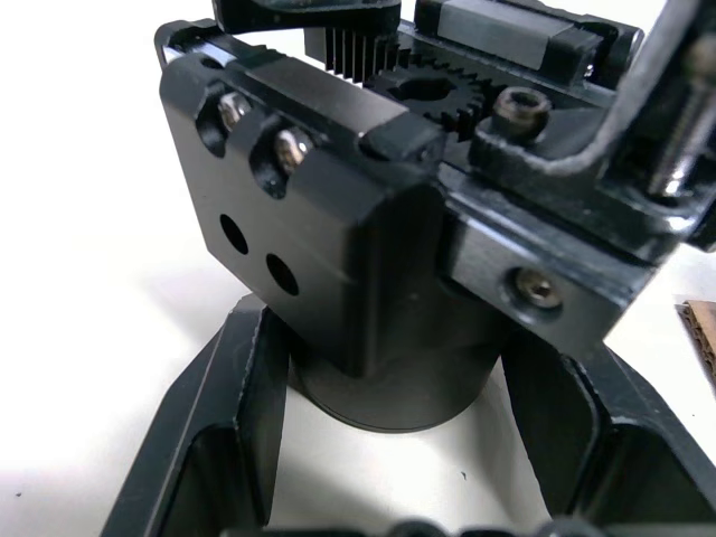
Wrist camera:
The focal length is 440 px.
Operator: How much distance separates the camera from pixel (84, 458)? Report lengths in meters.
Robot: I'd say 0.079m.
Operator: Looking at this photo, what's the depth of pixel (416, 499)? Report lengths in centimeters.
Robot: 7.8cm or so.
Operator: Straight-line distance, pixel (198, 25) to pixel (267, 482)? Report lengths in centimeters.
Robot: Approximately 7.1cm.
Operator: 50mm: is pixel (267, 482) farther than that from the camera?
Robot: Yes
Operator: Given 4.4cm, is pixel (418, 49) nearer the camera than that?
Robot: No
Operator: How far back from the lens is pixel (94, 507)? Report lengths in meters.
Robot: It's about 0.074m away.
